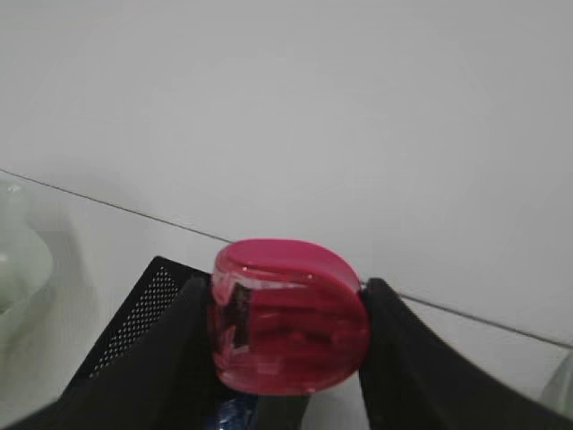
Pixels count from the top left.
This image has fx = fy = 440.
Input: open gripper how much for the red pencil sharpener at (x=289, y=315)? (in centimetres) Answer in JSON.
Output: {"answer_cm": 4}
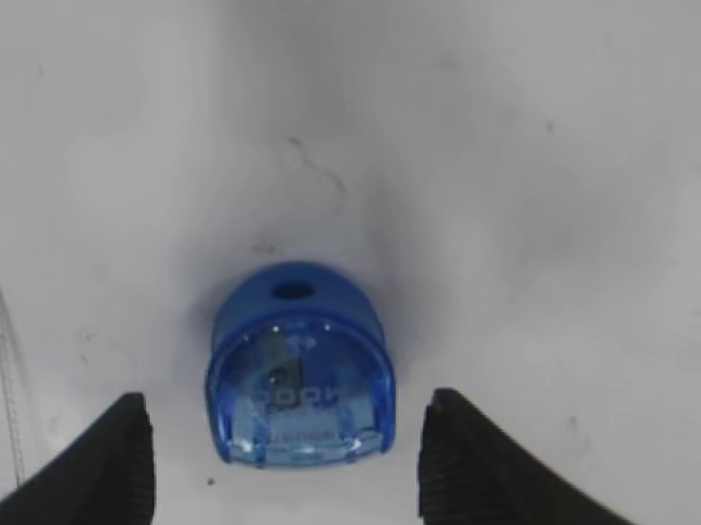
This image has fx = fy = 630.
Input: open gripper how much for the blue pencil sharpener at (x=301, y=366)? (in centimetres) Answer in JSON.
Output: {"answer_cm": 3}
